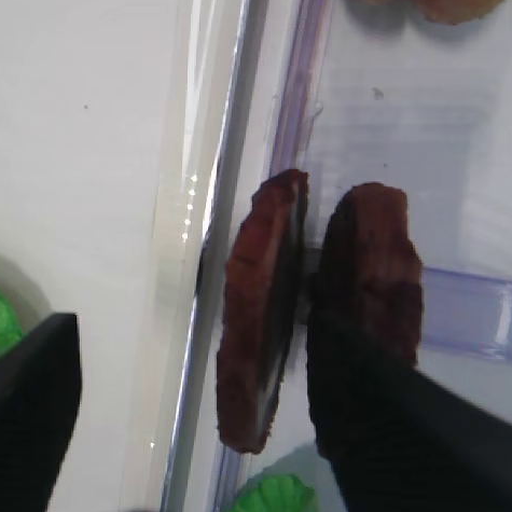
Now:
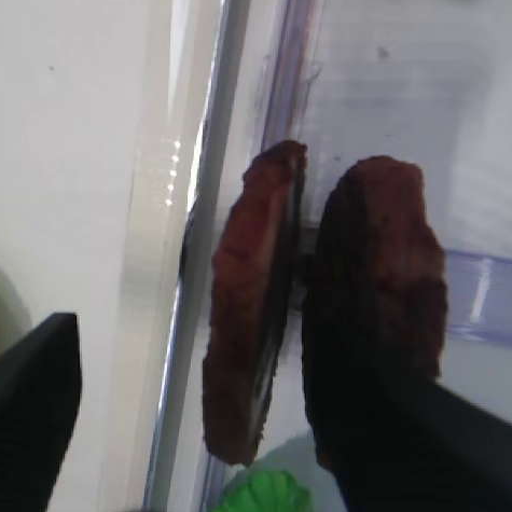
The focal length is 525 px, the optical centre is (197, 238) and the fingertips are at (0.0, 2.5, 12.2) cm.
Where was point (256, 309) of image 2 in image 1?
[262, 307]
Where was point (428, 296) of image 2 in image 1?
[406, 297]
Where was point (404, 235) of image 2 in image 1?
[387, 246]
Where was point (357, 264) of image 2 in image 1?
[349, 272]
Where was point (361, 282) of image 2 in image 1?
[354, 289]
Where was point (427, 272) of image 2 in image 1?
[406, 277]
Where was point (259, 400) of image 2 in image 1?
[266, 394]
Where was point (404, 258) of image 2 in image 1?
[386, 265]
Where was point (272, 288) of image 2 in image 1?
[275, 291]
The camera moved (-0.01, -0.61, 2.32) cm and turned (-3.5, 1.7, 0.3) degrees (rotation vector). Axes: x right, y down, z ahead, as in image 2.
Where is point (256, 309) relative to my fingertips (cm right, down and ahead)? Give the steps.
Same point in image 1: (262, 307)
Lens distortion: small
Corrected for the turn = (262, 307) rotated by (3.5, -1.7, -0.3) degrees = (246, 274)
Shift in y = 274 - 309 = -35 px
Pixels from centre = 274 - 238 = 36 px
Depth = (focal length * move down - pixels from centre * move ahead) / shift = (525 * (-0.61) - 36 * 2.32) / (-35) = (-320.25 - 83.52) / (-35) = -403.77 / (-35) = 11.5 cm
Right of the camera = (x - centre x) * depth / focal length = (256 - 197) * 11.5 / 525 = 1.3 cm
Down from the camera = (y - centre y) * depth / focal length = (309 - 238) * 11.5 / 525 = 1.6 cm
From the fingertips = (right, down, depth) - fingertips = (1.3, 1.6, 11.5) - (0.0, 2.5, 12.2) = (1.3, -0.9, -0.7) cm
Is that point where the fingertips would close? maybe
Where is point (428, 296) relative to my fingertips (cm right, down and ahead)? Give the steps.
Same point in image 1: (406, 297)
Lens distortion: small
Corrected for the turn = (406, 297) rotated by (3.5, -1.7, -0.3) degrees = (387, 263)
Shift in x = 387 - 428 = -41 px
Pixels from centre = 387 - 197 = 190 px
Depth = (focal length * move right - pixels from centre * move ahead) / shift = (525 * (-0.01) - 190 * 2.32) / (-41) = (-5.25 - 440.8) / (-41) = -446.05 / (-41) = 10.9 cm
Right of the camera = (x - centre x) * depth / focal length = (428 - 197) * 10.9 / 525 = 4.8 cm
Down from the camera = (y - centre y) * depth / focal length = (296 - 238) * 10.9 / 525 = 1.2 cm
From the fingertips = (right, down, depth) - fingertips = (4.8, 1.2, 10.9) - (0.0, 2.5, 12.2) = (4.8, -1.3, -1.3) cm
Is that point where the fingertips would close? maybe
